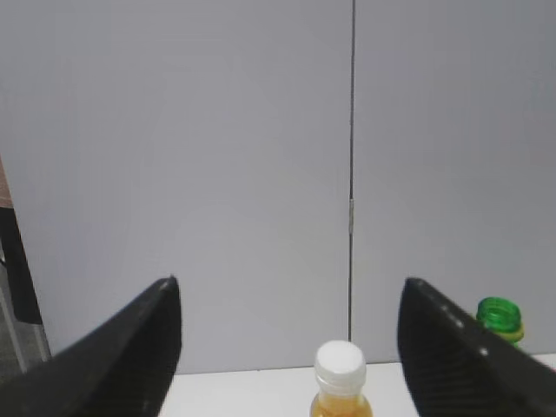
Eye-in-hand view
Between the spot at pixel (26, 149) and the white cap located at (340, 364), how far is it? [centimeters] Digits only.

37.6

Say the depth of the white cap located at (340, 364). [centimeters] Digits only.

30.5

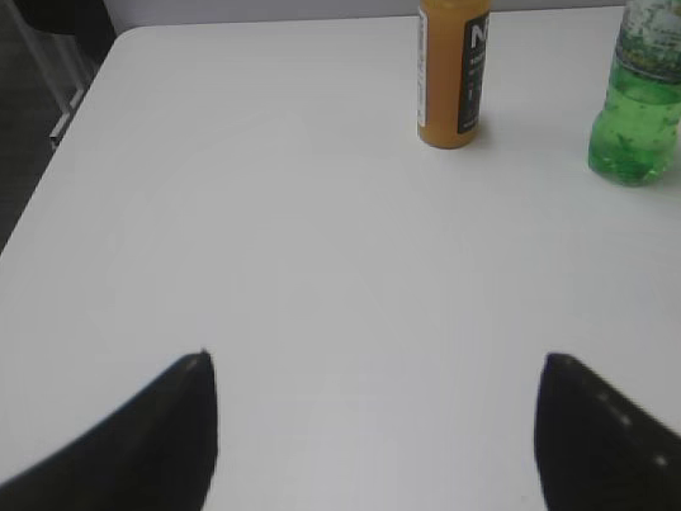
Between the sprite located at (653, 74) and the spot at pixel (310, 77), how far is it? [centimeters] Digits only.

29.6

Say the depth of the sprite located at (653, 74). [centimeters] Digits only.

37.6

